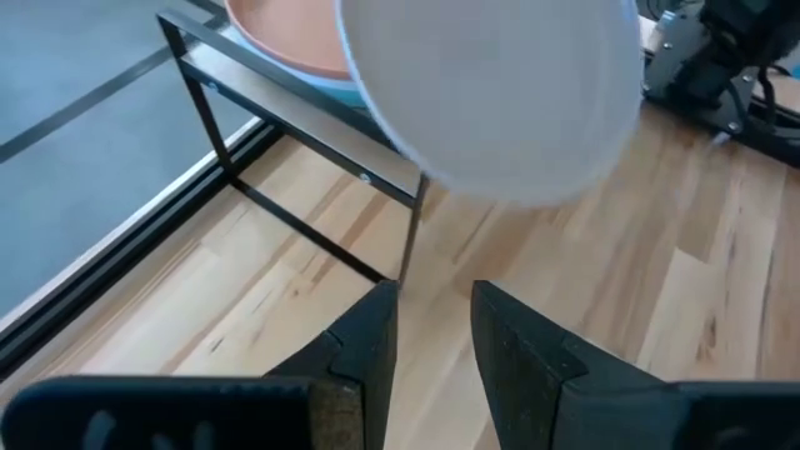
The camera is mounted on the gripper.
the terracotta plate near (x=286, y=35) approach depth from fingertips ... 234 millimeters.
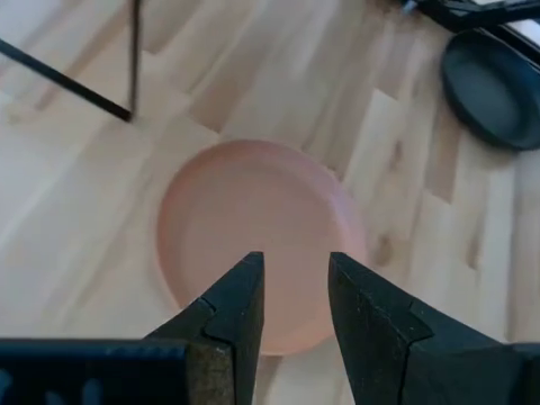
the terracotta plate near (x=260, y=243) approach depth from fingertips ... 197 millimeters.
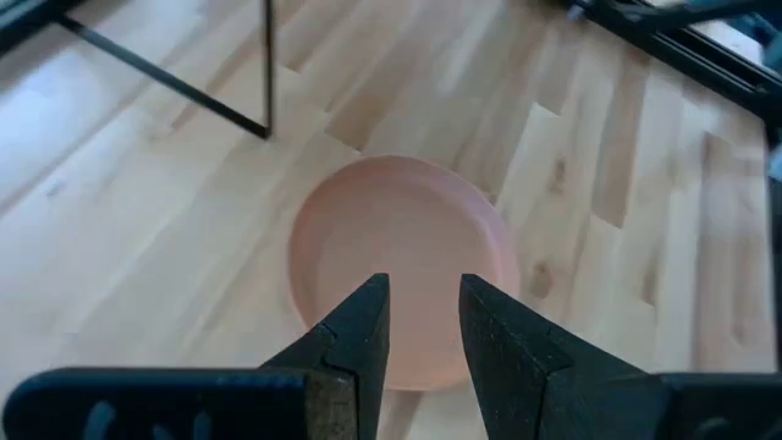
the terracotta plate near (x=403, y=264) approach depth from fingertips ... 198 millimeters.
